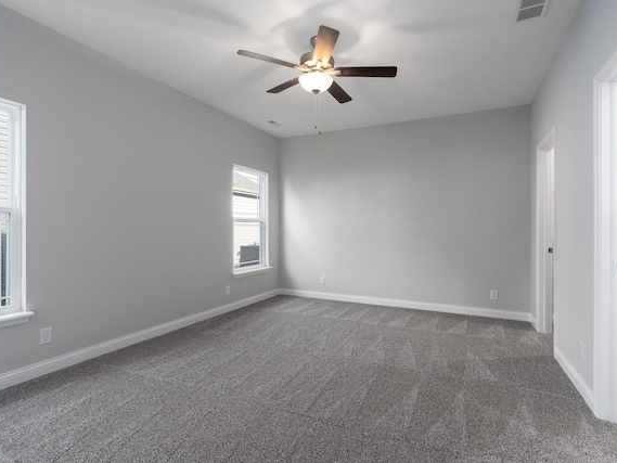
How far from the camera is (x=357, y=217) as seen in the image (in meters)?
4.94

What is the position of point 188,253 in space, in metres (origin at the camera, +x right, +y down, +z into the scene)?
(-1.46, 0.26, 3.83)

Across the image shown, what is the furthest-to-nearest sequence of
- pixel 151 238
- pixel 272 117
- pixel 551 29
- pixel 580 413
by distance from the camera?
pixel 272 117 → pixel 151 238 → pixel 551 29 → pixel 580 413

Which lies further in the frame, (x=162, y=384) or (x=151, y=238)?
(x=151, y=238)

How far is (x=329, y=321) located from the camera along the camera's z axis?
4.00 meters

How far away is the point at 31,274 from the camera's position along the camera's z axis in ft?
8.17

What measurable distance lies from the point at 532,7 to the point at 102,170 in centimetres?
372

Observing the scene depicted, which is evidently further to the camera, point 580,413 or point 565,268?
point 565,268

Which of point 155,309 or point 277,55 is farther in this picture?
point 155,309

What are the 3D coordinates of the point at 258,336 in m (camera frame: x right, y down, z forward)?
(-0.54, 1.16, 3.45)

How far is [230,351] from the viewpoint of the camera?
3.04m

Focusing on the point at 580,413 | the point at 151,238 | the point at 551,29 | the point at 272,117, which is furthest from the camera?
the point at 272,117

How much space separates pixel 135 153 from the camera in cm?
324

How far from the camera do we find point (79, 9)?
7.63 ft

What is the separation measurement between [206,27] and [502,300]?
14.7 ft

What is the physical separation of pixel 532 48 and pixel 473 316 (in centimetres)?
312

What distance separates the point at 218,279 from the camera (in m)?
4.27

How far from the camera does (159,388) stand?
2346mm

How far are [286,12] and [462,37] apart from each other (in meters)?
1.46

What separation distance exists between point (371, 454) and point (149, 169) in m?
3.25

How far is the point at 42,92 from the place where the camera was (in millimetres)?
2544

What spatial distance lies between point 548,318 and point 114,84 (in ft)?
16.9

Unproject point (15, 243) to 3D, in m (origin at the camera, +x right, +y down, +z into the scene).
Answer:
(-2.23, 0.09, 2.44)
